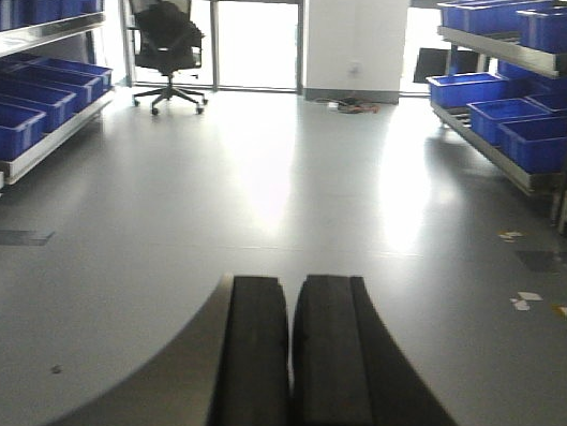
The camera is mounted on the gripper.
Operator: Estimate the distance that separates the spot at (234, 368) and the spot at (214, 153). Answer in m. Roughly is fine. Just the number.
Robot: 3.3
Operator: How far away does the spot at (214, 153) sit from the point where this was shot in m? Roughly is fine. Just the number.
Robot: 3.3
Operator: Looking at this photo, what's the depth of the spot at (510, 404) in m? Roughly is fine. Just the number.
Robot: 1.4
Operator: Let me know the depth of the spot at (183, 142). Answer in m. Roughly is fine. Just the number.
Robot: 3.5
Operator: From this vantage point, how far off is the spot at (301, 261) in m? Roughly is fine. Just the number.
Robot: 2.1
